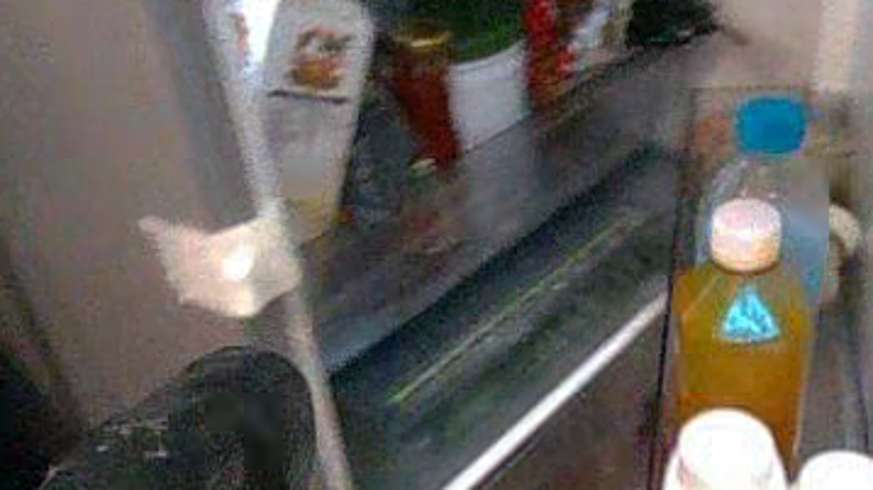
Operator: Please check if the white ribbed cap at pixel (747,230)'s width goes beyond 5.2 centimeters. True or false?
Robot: false
